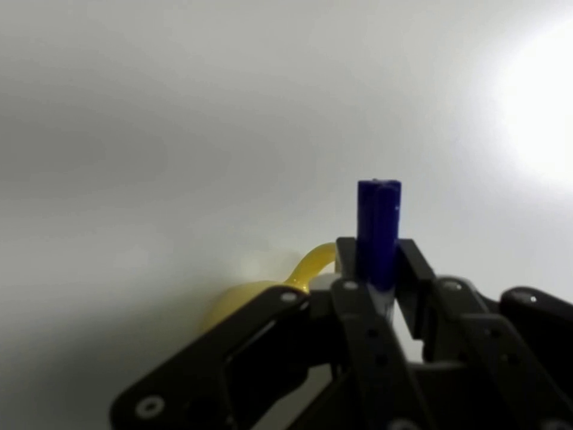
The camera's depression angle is 64 degrees.
